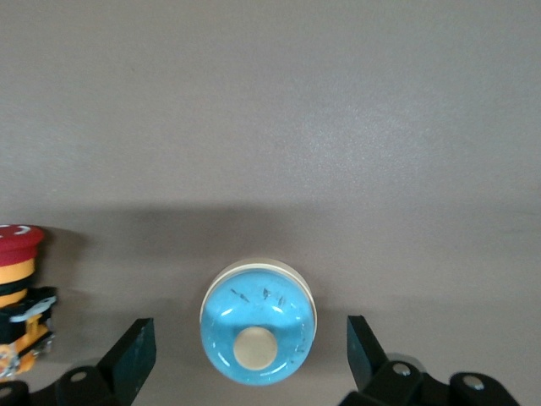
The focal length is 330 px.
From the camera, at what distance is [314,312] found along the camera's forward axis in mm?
182

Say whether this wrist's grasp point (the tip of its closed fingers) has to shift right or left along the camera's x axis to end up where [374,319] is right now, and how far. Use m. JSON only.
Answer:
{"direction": "right", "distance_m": 0.069}

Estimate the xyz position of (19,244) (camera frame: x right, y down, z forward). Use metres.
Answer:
(-0.127, 0.020, 0.163)

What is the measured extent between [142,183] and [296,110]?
0.094 m

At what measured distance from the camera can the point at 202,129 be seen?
0.591 ft

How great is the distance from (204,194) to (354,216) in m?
0.085

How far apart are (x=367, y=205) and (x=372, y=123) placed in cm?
4.6

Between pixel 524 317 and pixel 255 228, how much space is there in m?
0.164

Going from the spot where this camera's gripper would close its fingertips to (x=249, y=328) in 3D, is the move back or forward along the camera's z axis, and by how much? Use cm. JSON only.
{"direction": "back", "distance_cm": 1.9}

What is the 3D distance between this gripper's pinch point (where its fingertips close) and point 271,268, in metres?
0.029

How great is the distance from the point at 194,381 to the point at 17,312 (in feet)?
0.326

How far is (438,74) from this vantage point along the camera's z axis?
0.179 m

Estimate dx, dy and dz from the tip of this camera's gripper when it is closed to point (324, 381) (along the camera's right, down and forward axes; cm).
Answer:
(4.1, 4.4, 2.6)

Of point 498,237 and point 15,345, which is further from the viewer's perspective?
point 498,237

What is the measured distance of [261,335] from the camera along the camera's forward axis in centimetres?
14.4

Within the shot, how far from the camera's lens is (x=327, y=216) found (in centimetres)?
18.4

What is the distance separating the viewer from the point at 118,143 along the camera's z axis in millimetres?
180

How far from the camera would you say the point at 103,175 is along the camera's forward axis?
0.596ft

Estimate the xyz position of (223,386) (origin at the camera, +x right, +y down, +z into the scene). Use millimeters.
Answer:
(-29, 106, 190)

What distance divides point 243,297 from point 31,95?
0.160 metres

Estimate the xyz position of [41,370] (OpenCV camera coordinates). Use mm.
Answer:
(-134, 97, 189)

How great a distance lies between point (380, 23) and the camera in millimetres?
177

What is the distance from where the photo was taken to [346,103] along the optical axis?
0.589 feet
